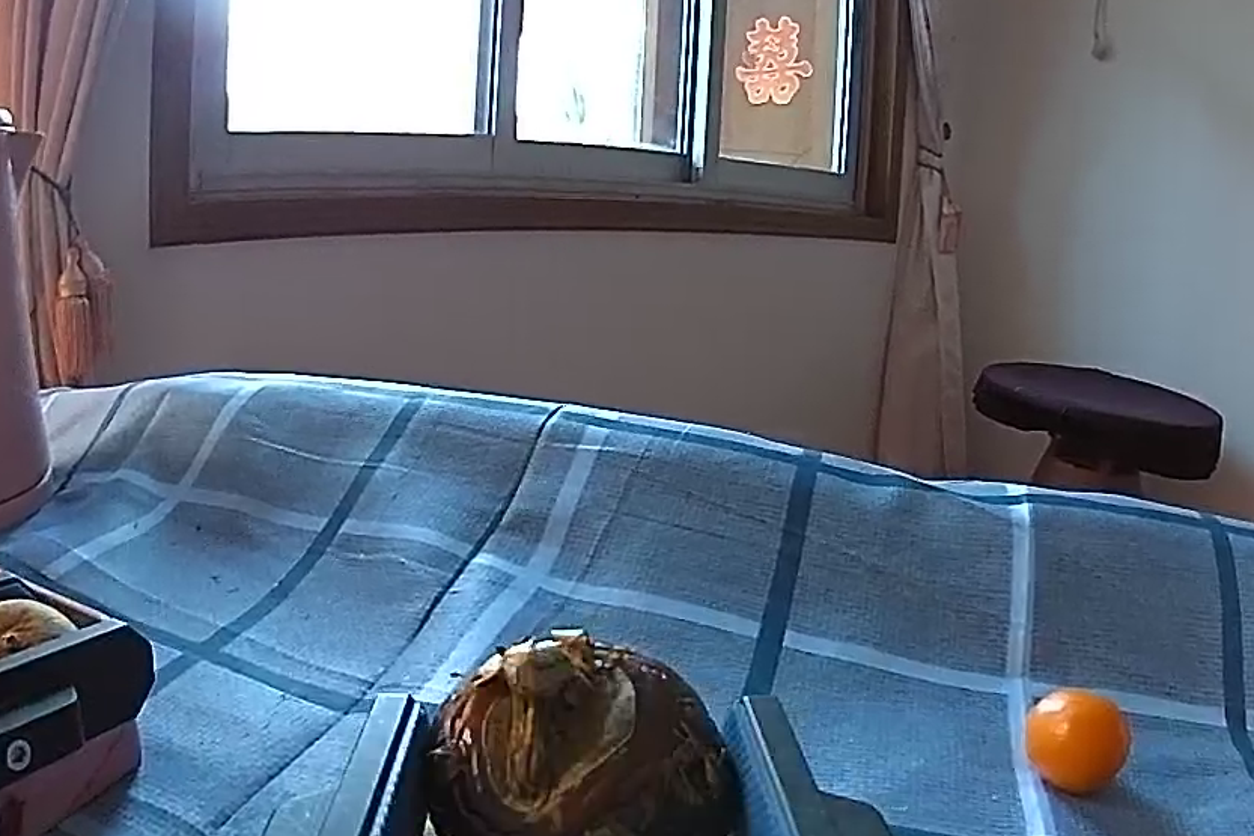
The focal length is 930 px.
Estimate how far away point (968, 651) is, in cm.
34.4
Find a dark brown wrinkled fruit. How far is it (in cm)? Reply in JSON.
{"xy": [578, 778], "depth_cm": 10.2}
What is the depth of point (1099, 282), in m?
2.110
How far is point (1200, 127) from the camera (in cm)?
179.6
